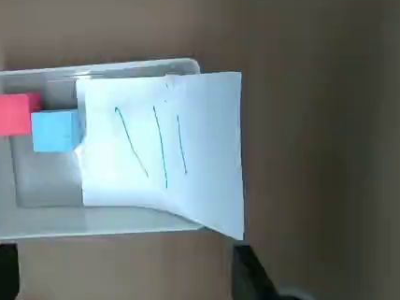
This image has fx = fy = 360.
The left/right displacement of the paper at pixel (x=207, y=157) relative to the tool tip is 8.4 centimeters to the right.
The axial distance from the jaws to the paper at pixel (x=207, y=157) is 33.4 centimeters.
